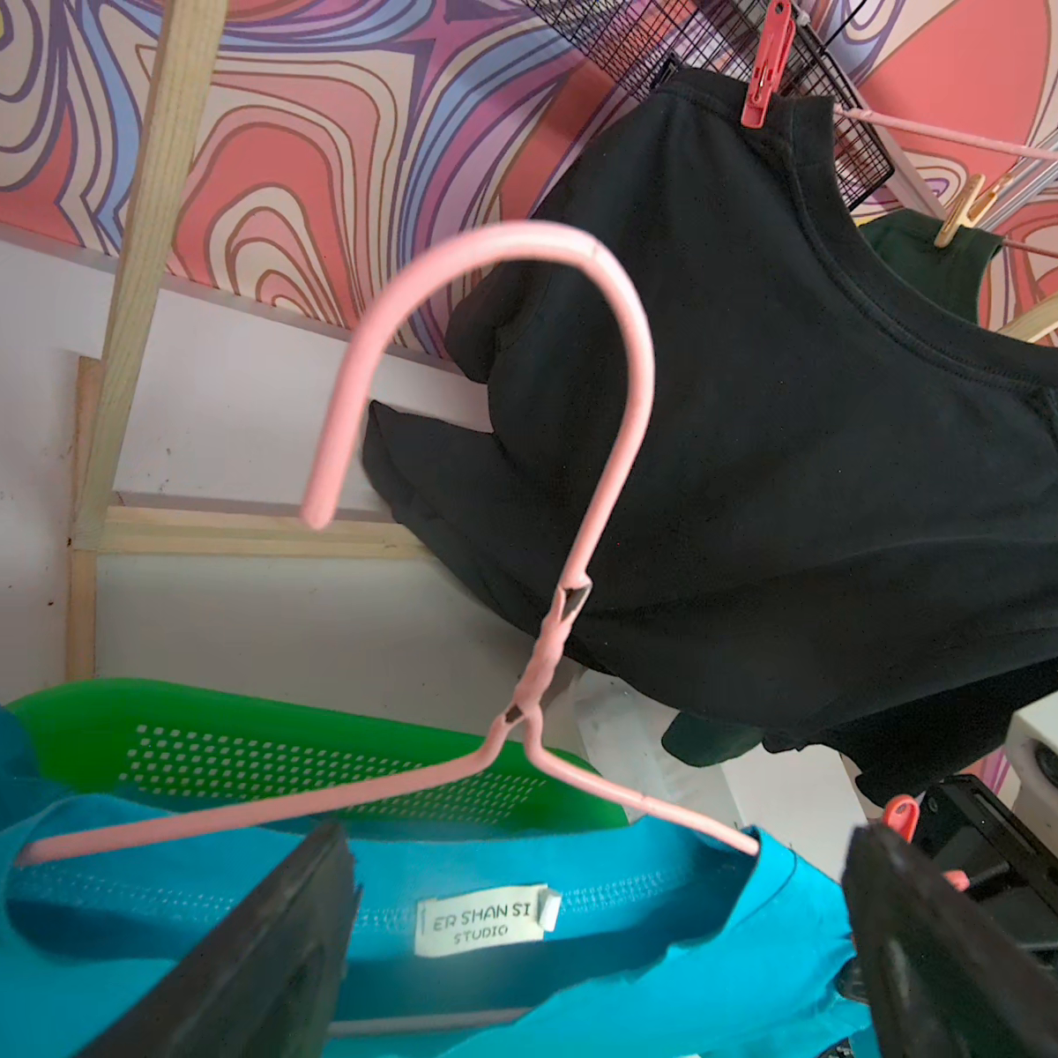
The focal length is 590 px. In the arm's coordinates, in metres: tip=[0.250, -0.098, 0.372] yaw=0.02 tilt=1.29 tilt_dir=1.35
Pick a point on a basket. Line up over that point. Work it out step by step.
Basket: at (165, 743)
Where the gripper would land: (156, 1015)
Gap right in the picture ≈ -0.051 m
Gap up in the picture ≈ 0.095 m
Picture right, in the arm's axes = (cos(yaw), sin(yaw)) = (cos(0.02), sin(0.02)) = (1.000, 0.020)
Picture up, in the arm's axes = (-sin(yaw), cos(yaw)) = (-0.020, 1.000)
Move = gap right * picture right + gap up * picture up = -0.051 * (1.000, 0.020) + 0.095 * (-0.020, 1.000) = (-0.053, 0.094) m
Goal = tip + move = (0.250, -0.098) + (-0.053, 0.094) = (0.197, -0.004) m
Distance to move = sqrt((-0.053)^2 + 0.094^2) = 0.108 m
Lined up to begin with (within 0.02 m)? 0.108 >= 0.02, so no
